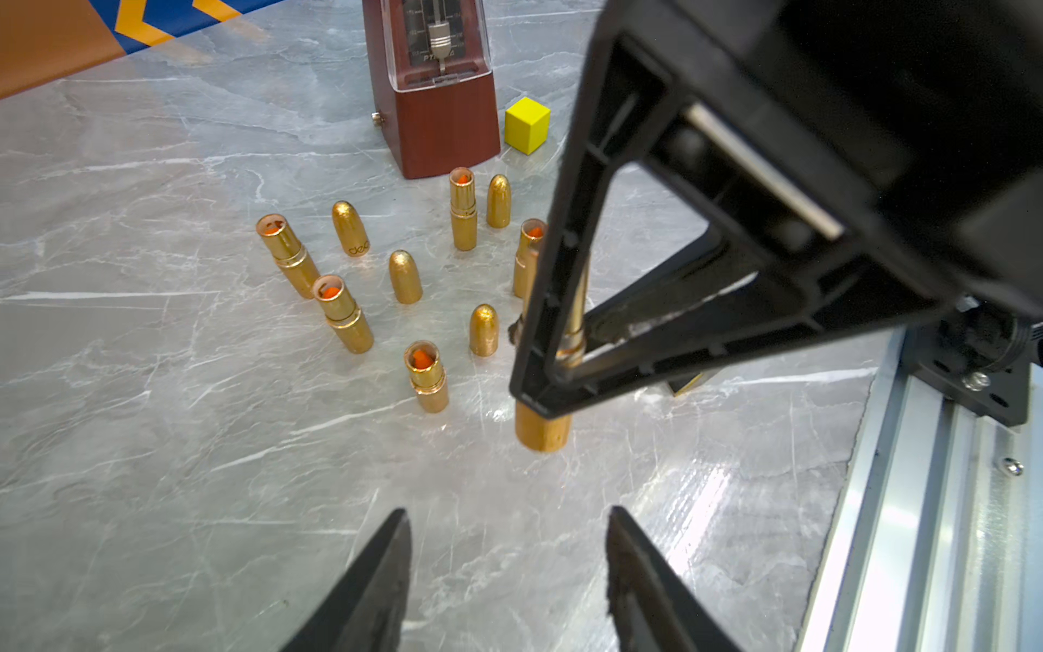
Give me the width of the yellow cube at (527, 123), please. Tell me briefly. roughly 41 millimetres
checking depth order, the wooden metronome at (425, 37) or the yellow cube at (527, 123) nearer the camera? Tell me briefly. Going with the wooden metronome.
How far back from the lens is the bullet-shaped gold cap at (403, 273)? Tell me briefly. The camera is 234 millimetres from the bullet-shaped gold cap at (403, 273).
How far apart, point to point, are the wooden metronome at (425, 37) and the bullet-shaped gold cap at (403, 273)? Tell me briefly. The distance is about 160 millimetres.
